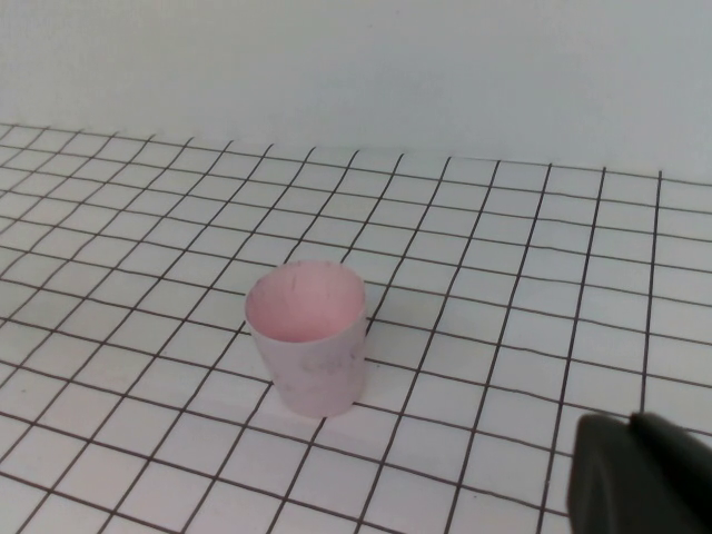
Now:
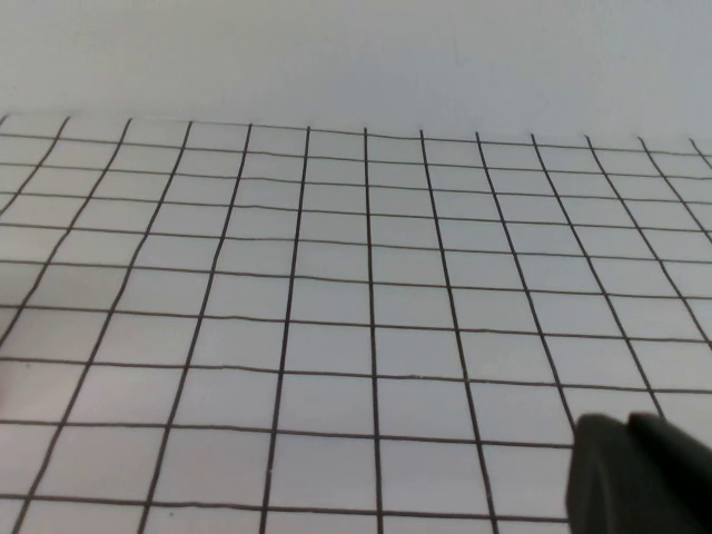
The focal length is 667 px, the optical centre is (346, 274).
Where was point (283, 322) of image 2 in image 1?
[565, 359]
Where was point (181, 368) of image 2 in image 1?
[483, 386]
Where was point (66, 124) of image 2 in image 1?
[400, 160]
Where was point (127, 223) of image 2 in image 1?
[445, 255]
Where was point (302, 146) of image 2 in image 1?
[596, 188]
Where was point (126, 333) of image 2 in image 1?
[443, 350]
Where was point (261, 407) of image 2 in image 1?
[544, 429]
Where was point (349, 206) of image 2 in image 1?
[635, 254]
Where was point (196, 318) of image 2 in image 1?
[495, 346]
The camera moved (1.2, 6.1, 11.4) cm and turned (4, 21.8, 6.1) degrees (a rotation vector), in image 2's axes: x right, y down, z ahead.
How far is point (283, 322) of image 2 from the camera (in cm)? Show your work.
In image 1: (565, 359)
Lens distortion: small
With the camera's turn undone = (565, 359) rotated by (-4, -21.8, -6.1) degrees = (315, 392)
Disparity in y = 392 - 322 = 70 px
Pixels from centre = 392 - 274 = 118 px
Depth = (focal length × move down - pixels from centre × move ahead) / disparity = (667 × 6.1 - 118 × 11.4) / 70 = (4068.7 - 1345.2) / 70 = 2723.5 / 70 = 38.9 cm
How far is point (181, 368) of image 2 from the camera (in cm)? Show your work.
In image 1: (483, 386)
Lens distortion: small
With the camera's turn undone = (483, 386) rotated by (-4, -21.8, -6.1) degrees = (240, 432)
Disparity in y = 432 - 368 = 64 px
Pixels from centre = 432 - 274 = 158 px
Depth = (focal length × move down - pixels from centre × move ahead) / disparity = (667 × 6.1 - 158 × 11.4) / 64 = (4068.7 - 1801.2) / 64 = 2267.5 / 64 = 35.4 cm
